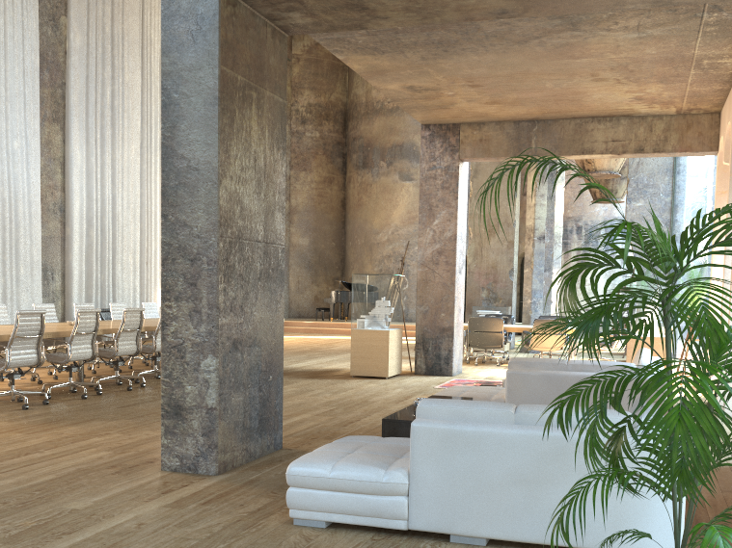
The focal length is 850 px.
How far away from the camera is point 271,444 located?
6.57m

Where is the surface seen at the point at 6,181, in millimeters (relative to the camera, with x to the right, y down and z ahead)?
(-6554, -1664, 15751)

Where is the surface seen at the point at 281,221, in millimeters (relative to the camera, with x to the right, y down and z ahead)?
(-665, -408, 6736)

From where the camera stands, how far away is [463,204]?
1347 cm

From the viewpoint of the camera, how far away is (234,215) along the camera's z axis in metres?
5.98

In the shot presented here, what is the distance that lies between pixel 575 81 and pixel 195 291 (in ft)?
21.0

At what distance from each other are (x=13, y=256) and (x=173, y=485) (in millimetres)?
11849

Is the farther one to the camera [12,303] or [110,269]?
[110,269]

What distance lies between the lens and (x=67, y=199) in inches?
692

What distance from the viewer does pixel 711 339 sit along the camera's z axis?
275 centimetres

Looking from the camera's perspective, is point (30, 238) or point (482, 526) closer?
point (482, 526)

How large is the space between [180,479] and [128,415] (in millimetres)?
2990

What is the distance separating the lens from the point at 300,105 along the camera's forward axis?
28.9 meters

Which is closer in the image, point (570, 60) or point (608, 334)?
point (608, 334)

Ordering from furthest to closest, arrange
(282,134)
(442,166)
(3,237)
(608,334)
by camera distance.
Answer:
1. (3,237)
2. (442,166)
3. (282,134)
4. (608,334)

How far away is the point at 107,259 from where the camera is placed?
18590 mm

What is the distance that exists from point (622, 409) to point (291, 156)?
2610cm

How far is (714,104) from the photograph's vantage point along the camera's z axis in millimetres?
11501

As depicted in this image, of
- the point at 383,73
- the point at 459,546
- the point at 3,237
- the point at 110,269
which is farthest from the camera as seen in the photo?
the point at 110,269

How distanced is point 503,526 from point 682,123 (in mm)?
9426

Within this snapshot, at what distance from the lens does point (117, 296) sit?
1892 cm

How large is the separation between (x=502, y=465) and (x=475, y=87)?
7472mm

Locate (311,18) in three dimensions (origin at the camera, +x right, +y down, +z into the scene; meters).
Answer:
(-0.39, -1.85, 6.42)
